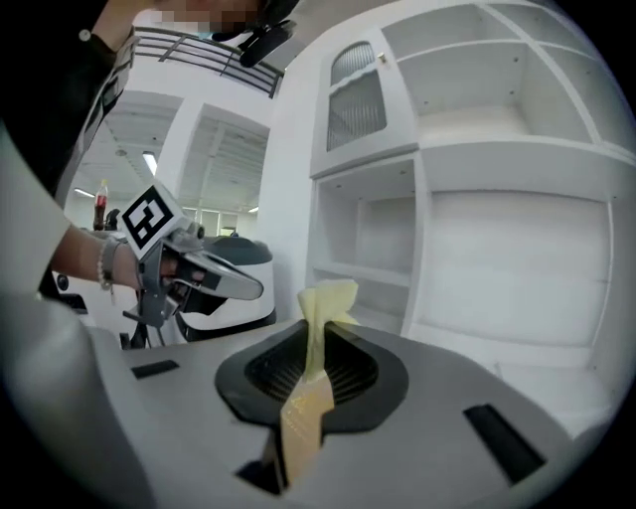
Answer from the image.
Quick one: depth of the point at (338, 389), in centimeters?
Roughly 8.0 centimeters.

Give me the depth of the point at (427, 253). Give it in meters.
0.288 meters.

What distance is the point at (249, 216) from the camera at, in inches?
It's roughly 205.3 inches from the lens.

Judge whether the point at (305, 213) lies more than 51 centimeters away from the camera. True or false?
True

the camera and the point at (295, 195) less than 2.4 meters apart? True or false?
True

